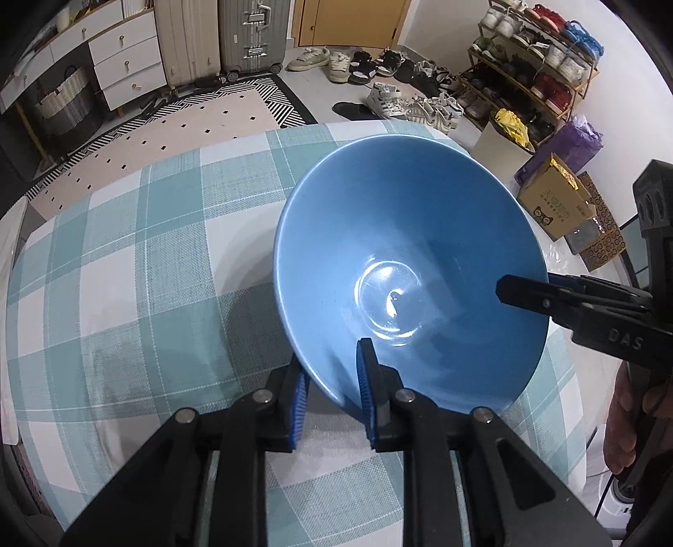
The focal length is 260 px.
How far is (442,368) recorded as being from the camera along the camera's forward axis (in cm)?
15.4

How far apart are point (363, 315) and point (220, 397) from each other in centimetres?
11.8

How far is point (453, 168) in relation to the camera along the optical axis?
0.151 metres

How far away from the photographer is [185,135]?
79.2 cm

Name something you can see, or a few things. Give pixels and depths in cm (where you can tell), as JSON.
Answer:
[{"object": "large blue bowl", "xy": [400, 235], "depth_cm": 18.2}, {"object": "shoe rack", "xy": [538, 63]}, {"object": "teal checked tablecloth", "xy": [147, 252], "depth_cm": 18.3}, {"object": "cardboard box", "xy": [555, 202]}]

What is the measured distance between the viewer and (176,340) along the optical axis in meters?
0.164

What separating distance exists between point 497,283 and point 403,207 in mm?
85

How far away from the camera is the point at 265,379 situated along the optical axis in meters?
0.167

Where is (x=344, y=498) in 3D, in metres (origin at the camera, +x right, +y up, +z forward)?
(0.008, -0.163, 0.140)

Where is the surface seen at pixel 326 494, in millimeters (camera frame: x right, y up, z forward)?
(-6, -157, 140)

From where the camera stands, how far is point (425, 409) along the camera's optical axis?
0.222ft

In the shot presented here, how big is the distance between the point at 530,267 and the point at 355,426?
0.166 m

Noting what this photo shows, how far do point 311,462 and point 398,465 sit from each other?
6.7 centimetres

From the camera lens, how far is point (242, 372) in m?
0.166

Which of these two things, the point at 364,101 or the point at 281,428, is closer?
the point at 281,428

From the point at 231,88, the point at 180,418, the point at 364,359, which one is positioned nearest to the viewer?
the point at 180,418

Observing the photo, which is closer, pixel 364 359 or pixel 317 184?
pixel 364 359

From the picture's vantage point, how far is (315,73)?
1.100 m
